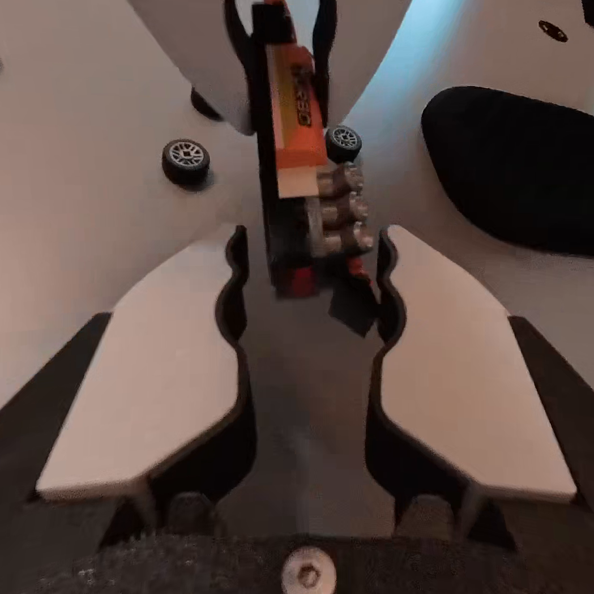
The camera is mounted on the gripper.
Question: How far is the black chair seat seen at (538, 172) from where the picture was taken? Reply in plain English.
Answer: 26.5 cm.

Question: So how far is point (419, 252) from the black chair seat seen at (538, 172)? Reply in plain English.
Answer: Estimated: 20.4 cm.

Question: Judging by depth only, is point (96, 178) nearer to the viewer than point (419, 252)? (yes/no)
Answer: no

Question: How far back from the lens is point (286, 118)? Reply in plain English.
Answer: It's 10.4 cm away.

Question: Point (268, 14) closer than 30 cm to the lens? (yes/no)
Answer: yes

